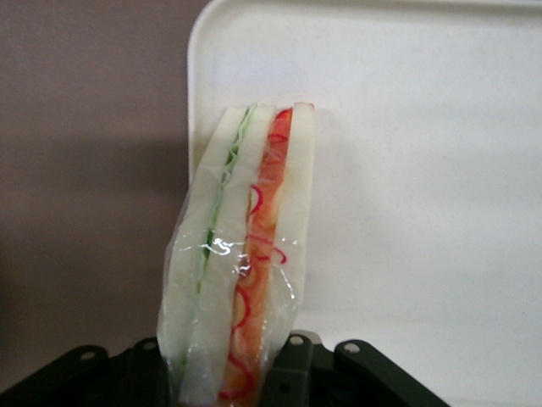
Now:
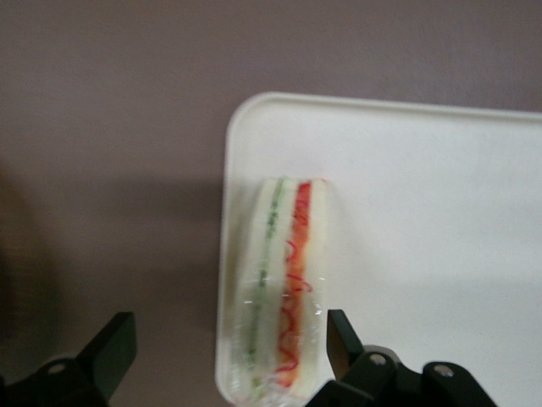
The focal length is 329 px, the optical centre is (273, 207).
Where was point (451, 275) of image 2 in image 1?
[489, 242]
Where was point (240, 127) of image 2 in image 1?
[205, 42]
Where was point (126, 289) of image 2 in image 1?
[70, 270]
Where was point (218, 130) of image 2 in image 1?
[175, 48]
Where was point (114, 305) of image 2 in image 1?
[58, 291]
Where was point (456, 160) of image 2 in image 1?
[508, 85]
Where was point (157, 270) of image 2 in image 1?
[108, 246]
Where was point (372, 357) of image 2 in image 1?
on the gripper
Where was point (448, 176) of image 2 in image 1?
[495, 109]
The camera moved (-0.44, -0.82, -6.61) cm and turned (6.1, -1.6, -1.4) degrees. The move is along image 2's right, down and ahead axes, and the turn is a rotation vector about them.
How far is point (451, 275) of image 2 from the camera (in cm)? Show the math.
Same point in image 1: (489, 242)
Lens distortion: small
Corrected for the turn = (489, 242) rotated by (-6.1, 1.6, 1.4) degrees = (505, 285)
Parallax in x = 505 - 451 = 54 px
Pixels from centre = 505 - 273 = 232 px
Depth = (focal length * move right - pixels from centre * move ahead) / parallax = (329 * (-0.44) - 232 * (-6.61)) / 54 = (-144.76 - (-1533.52)) / 54 = 1388.76 / 54 = 25.7 cm
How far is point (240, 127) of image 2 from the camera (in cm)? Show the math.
Same point in image 1: (205, 42)
Lens distortion: small
Corrected for the turn = (205, 42) rotated by (-6.1, 1.6, 1.4) degrees = (221, 83)
Parallax in y = 83 - 127 = -44 px
Pixels from centre = 83 - 207 = -124 px
Depth = (focal length * move down - pixels from centre * move ahead) / parallax = (329 * (-0.82) - (-124) * (-6.61)) / (-44) = (-269.78 - 819.64) / (-44) = -1089.42 / (-44) = 24.8 cm
